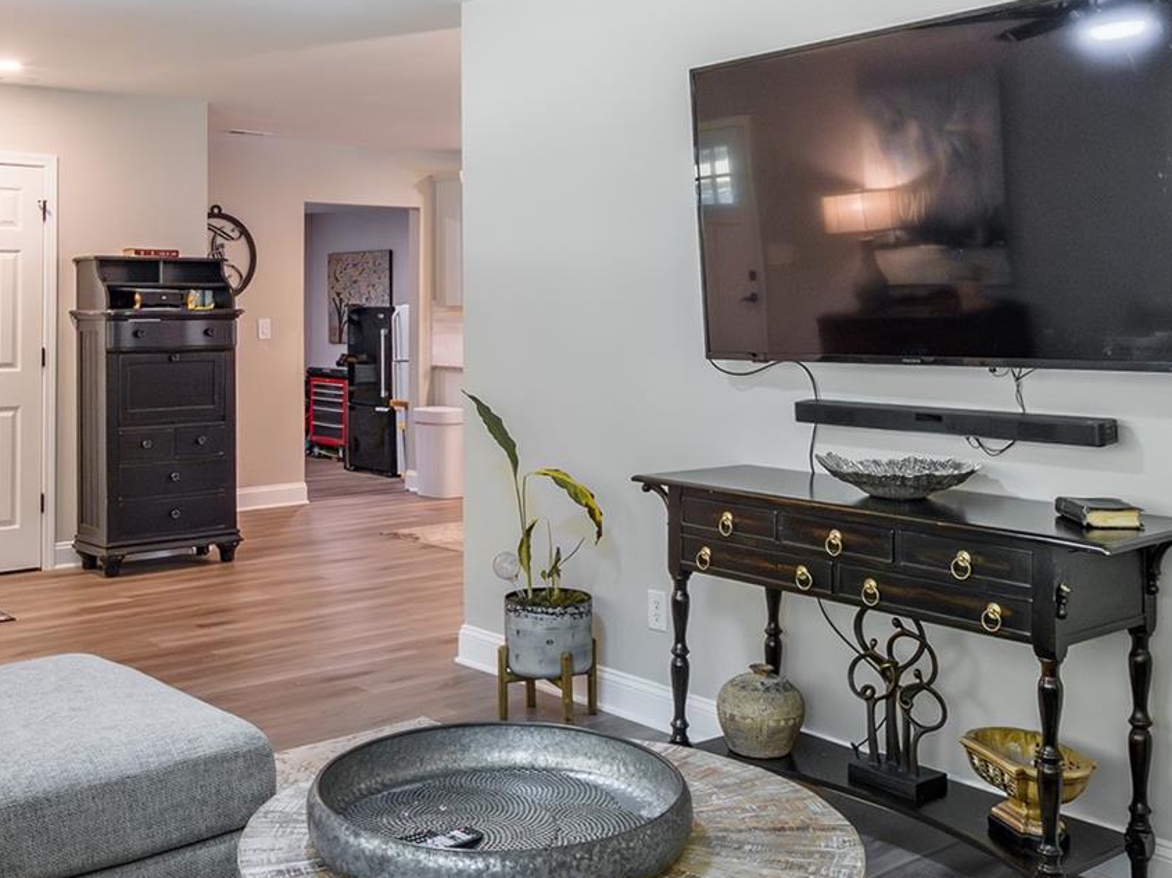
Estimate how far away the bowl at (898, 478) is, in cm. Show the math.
Edge pixels: (817, 460), (980, 467)
Real span ≈ 41.4 cm
Span in pixels = √((980 − 817)² + (467 − 460)²) = 163 px
Focal length ≈ 1260 px
Depth = focal length × real span ÷ span in pixels = 1260 × 41.4 ÷ 163 = 320.0 cm
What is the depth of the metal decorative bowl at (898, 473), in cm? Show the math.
Edge pixels: (818, 460), (980, 467)
Real span ≈ 41.2 cm
Span in pixels = √((980 − 818)² + (467 − 460)²) = 162 px
Depth = focal length × real span ÷ span in pixels = 1260 × 41.2 ÷ 162 = 320.4 cm
